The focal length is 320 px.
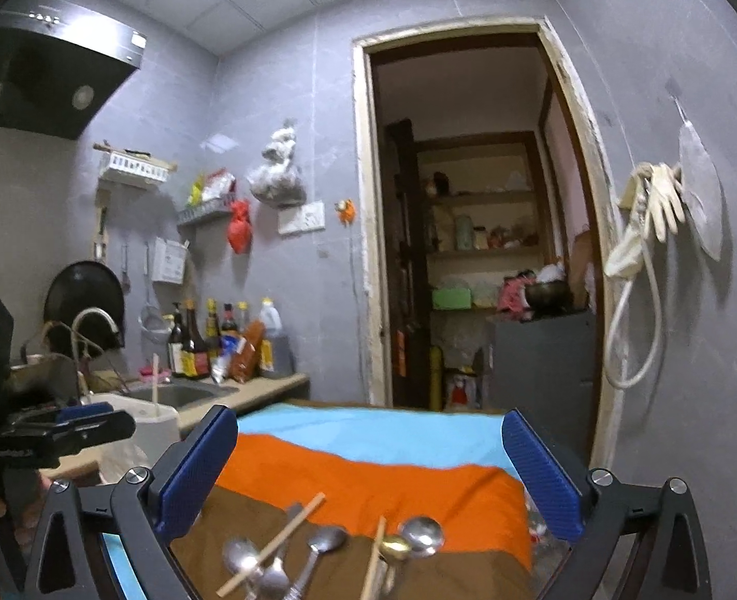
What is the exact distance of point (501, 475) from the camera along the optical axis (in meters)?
0.337

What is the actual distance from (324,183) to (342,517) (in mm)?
936

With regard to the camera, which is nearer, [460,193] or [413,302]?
[413,302]

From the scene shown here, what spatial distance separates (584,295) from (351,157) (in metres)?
1.080

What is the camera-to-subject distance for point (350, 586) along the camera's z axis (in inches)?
7.04

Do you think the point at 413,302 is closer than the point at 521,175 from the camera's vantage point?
Yes

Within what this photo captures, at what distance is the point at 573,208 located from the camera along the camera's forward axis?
1409 mm

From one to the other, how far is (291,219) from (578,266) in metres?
1.226

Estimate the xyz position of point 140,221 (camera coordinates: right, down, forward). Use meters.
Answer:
(-0.838, -0.300, 0.929)

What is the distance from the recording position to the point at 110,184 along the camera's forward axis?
0.788m

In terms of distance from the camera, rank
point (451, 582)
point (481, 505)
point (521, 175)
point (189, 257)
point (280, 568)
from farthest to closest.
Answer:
1. point (521, 175)
2. point (189, 257)
3. point (481, 505)
4. point (280, 568)
5. point (451, 582)

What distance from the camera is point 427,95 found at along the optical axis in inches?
74.49

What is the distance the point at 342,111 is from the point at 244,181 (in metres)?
0.454

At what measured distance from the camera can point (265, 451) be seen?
434mm

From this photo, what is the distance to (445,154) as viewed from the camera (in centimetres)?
212.1

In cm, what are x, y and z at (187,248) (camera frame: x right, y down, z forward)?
(-73.3, -21.6, 113.4)

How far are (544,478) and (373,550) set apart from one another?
9.25 inches

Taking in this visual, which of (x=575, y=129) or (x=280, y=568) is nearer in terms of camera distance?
(x=280, y=568)

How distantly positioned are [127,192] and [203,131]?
0.523m

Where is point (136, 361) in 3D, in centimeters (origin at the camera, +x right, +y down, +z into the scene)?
(-81.6, 20.6, 88.8)

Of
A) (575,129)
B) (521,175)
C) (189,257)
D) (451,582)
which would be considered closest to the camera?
(451,582)

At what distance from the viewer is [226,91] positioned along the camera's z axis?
1169mm

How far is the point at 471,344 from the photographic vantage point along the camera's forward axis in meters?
2.032
